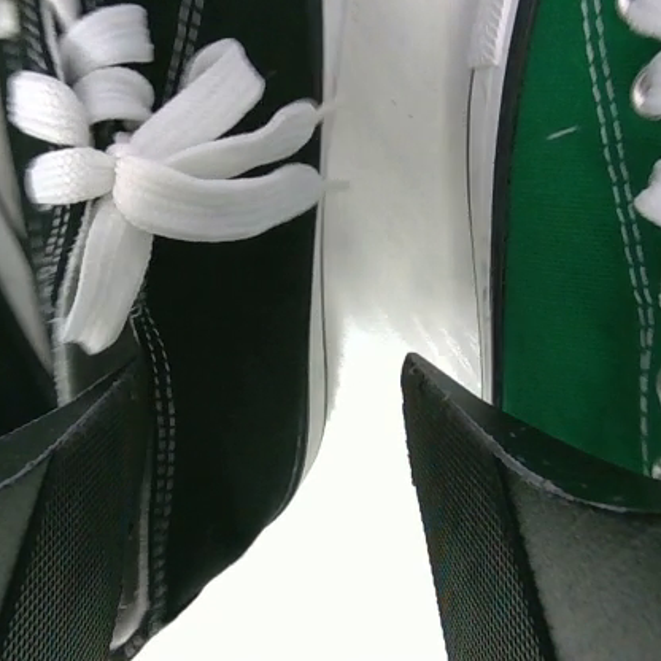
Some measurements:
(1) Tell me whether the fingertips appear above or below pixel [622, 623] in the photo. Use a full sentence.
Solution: In the photo, the fingertips are above pixel [622, 623].
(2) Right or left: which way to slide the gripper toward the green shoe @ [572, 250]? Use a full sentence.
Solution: Aligning the TCP with the green shoe @ [572, 250] requires a shift to the right.
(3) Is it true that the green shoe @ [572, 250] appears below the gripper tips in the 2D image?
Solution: No.
